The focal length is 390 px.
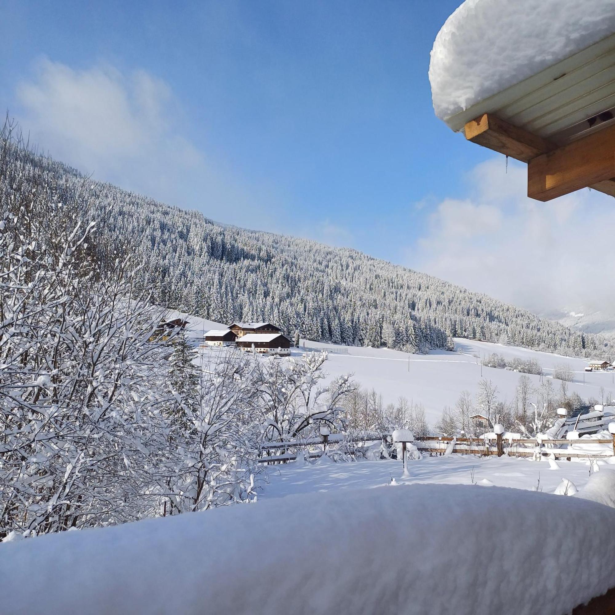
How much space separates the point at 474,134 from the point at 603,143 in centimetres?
72

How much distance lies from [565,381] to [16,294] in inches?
2209

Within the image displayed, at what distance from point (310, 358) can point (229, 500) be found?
1218 centimetres

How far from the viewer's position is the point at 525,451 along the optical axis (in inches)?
469

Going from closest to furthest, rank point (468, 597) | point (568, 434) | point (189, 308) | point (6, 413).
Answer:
point (468, 597) < point (6, 413) < point (189, 308) < point (568, 434)

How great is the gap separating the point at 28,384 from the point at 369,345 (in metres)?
72.3

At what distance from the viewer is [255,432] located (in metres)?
10.3

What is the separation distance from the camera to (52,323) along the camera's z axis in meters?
5.28

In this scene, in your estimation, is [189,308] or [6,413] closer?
[6,413]

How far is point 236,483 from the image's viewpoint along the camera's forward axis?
281 inches

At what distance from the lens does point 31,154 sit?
267 inches

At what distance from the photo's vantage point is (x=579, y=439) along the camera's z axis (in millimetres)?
12477

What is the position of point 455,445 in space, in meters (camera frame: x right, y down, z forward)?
(5.18, 4.85, 13.76)

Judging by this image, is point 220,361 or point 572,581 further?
point 220,361

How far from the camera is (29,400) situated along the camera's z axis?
5160mm

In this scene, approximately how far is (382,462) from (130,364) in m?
7.84

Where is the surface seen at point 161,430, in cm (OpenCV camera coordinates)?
(-223, 188, 599)

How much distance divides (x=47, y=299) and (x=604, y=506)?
6.02m

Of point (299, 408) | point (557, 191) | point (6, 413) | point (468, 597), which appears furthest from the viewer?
point (299, 408)

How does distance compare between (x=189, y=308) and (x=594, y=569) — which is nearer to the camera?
(x=594, y=569)

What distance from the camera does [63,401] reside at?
4809mm

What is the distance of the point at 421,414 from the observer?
32.6 m

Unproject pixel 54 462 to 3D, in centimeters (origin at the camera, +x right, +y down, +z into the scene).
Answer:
(-295, 181, 459)
